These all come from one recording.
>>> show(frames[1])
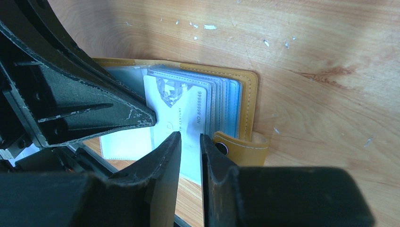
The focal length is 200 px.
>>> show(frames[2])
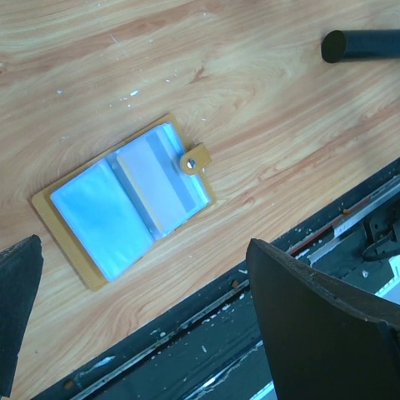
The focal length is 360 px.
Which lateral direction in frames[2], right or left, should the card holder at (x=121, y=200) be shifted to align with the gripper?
right
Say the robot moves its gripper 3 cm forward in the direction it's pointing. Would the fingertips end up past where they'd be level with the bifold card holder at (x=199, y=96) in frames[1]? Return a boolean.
true
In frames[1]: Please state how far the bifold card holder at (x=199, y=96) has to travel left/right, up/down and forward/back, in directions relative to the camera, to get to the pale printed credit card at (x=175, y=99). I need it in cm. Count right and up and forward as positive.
-1.7, -0.1, 1.0
